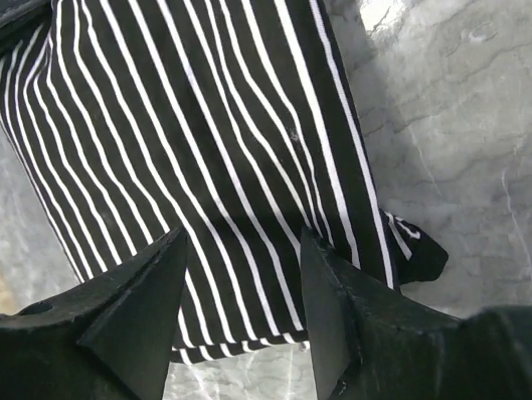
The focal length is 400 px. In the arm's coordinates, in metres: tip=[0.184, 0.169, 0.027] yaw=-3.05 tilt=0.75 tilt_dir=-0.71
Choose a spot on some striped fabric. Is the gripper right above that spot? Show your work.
Striped fabric: pixel (180, 96)
Where the gripper would land: (262, 224)
Offset right in the image ≈ -0.038 m
Offset up in the image ≈ 0.049 m
Image right, in the arm's axes = (cos(yaw), sin(yaw)) = (cos(-3.05), sin(-3.05)) = (-0.996, -0.091)
Image up, in the arm's axes = (-sin(yaw), cos(yaw)) = (0.091, -0.996)
Move = offset right × image right + offset up × image up = -0.038 × (-0.996, -0.091) + 0.049 × (0.091, -0.996) = (0.042, -0.045) m
Target = tip + move = (0.184, 0.169) + (0.042, -0.045) = (0.226, 0.124) m
Length of the move = √(0.042² + (-0.045)²) = 0.062 m
Lined up (within 0.02 m)? 0.062 ≥ 0.02, so no
